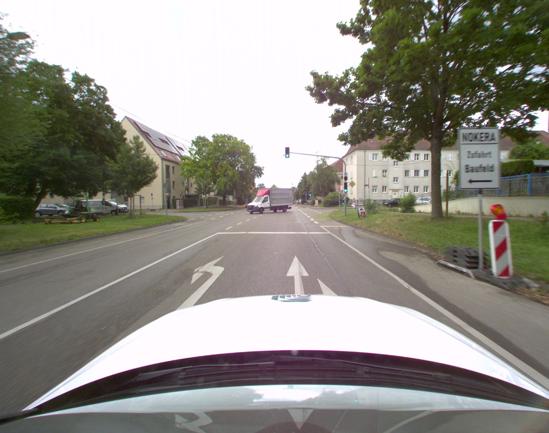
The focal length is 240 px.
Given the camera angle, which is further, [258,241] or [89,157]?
[89,157]

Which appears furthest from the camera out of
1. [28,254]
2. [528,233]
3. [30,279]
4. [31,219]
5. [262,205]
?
[262,205]

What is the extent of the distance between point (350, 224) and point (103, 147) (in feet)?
73.9

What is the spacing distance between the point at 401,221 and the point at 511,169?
31.3ft

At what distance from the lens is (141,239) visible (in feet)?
36.7

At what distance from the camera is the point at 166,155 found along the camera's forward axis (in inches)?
1796

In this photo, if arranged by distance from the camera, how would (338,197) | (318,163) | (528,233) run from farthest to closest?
1. (318,163)
2. (338,197)
3. (528,233)

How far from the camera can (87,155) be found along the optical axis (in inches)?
821

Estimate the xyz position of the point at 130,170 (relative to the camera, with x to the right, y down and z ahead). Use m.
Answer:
(-11.00, -3.52, 19.25)

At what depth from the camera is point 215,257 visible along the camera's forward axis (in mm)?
7032

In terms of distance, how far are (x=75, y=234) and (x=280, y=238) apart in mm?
9265

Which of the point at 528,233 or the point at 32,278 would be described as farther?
the point at 528,233

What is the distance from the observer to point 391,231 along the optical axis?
10.3m

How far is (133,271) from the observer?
5898 mm

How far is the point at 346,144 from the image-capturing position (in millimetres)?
11168

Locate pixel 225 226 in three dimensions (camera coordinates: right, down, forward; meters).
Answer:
(-3.17, 0.60, 16.30)

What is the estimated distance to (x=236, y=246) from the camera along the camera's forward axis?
8.63m

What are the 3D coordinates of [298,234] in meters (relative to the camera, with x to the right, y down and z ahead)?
(1.20, 0.83, 11.74)

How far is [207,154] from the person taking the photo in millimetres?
43148

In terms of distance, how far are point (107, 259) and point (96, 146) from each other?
20.8m

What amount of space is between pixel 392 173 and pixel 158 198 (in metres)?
41.1

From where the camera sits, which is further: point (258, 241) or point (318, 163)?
point (318, 163)

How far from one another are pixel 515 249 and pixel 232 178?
140 ft
